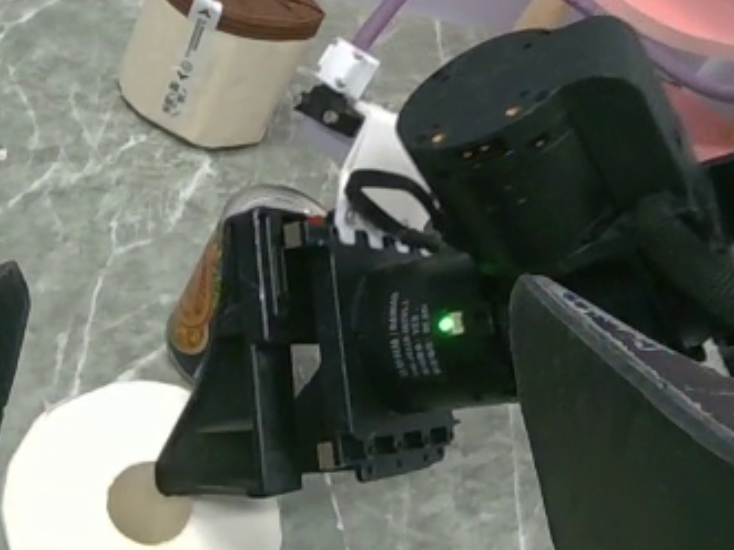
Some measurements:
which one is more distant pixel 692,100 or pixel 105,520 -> Pixel 692,100
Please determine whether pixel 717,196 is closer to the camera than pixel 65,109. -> Yes
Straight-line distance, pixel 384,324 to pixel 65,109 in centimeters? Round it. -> 39 cm
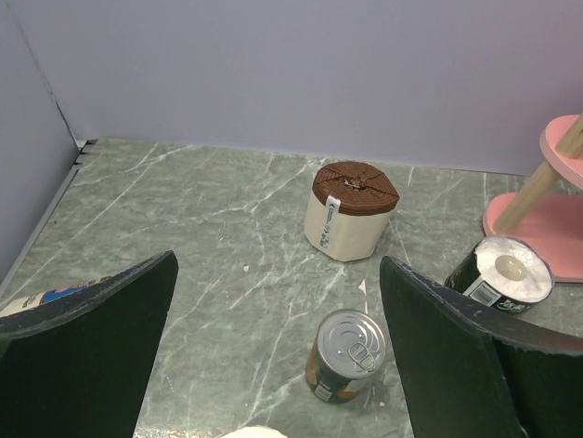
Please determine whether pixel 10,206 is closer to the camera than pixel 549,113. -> Yes
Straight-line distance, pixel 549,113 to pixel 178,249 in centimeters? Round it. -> 67 cm
